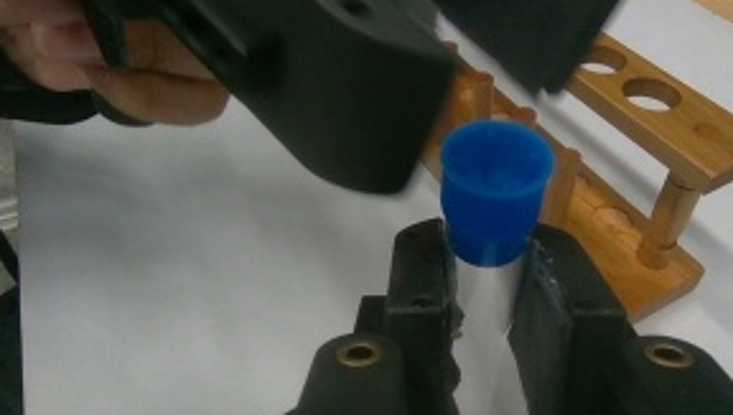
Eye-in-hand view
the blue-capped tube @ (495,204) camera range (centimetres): 7.2
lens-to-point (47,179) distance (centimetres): 33.3
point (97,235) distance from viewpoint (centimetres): 29.8
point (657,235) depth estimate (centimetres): 22.2
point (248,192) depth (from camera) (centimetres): 31.2
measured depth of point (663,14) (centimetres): 42.4
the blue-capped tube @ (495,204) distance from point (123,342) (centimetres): 22.5
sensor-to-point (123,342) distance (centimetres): 25.0
